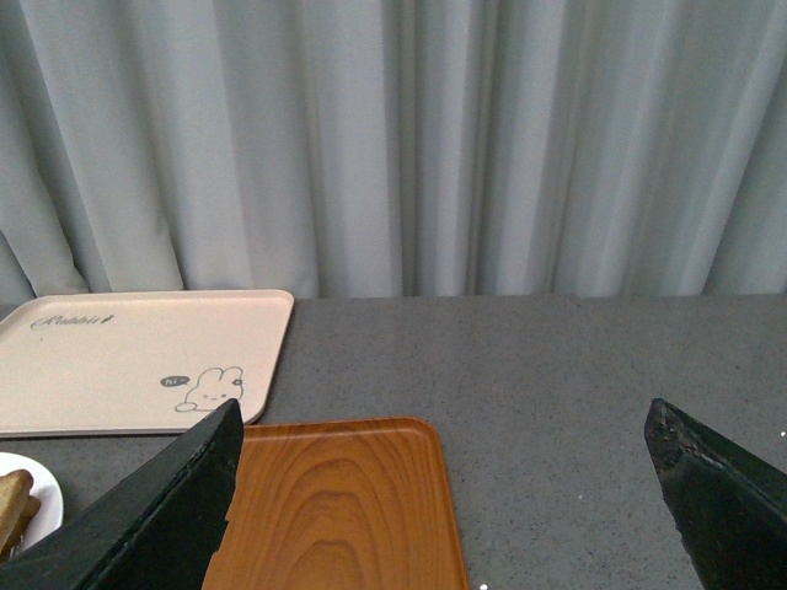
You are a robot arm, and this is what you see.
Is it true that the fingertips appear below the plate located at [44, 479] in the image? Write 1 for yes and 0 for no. 0
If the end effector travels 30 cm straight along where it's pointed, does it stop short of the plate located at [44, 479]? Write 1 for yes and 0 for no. 0
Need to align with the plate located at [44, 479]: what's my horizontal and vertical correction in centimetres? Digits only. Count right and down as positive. (-30.0, +26.3)
